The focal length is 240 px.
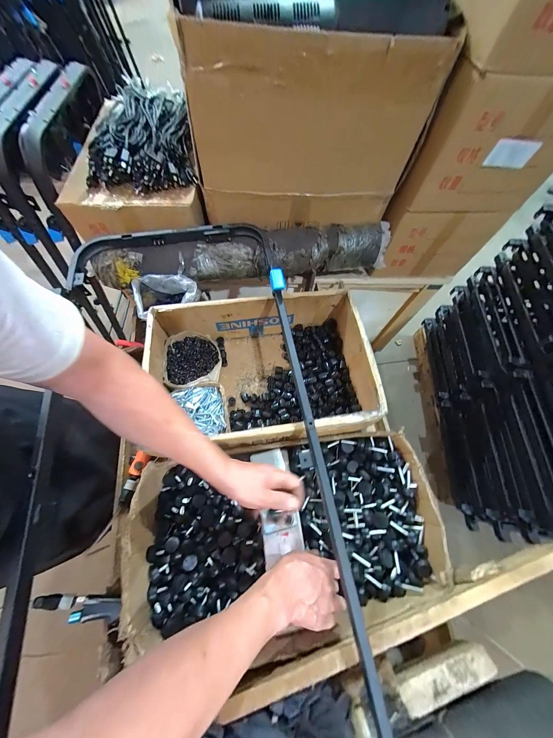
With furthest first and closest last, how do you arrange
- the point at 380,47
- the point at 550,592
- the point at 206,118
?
the point at 550,592 > the point at 206,118 > the point at 380,47

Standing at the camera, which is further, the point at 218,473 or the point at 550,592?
the point at 550,592

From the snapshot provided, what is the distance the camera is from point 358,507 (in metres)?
0.54

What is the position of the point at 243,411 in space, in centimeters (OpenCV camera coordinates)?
(-8.8, 11.5, 65.8)

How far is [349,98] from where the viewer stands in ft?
1.64

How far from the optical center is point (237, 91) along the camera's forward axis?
52.8cm

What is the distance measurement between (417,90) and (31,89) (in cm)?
95.8

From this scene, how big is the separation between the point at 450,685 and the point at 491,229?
1.06 meters

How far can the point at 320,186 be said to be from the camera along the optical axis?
76.6 cm

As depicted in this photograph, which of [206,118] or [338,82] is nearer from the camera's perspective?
[338,82]

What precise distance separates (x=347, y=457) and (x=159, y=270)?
28.09 inches

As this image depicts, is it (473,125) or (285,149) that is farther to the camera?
(285,149)

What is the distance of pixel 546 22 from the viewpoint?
15.07 inches

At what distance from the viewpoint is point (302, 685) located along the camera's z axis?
0.35 metres

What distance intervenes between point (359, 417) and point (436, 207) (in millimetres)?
631

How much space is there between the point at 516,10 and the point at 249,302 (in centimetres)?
61.3

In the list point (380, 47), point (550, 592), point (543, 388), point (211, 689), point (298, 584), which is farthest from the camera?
point (550, 592)

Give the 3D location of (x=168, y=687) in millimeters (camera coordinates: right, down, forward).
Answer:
(-105, 312, 239)

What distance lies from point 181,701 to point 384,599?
0.40m

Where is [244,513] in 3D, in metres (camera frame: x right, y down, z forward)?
(-0.068, 0.309, 0.521)

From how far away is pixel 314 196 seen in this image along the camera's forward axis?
65.3 centimetres

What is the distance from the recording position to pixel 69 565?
72.8 cm

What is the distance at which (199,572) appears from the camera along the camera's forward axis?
489mm
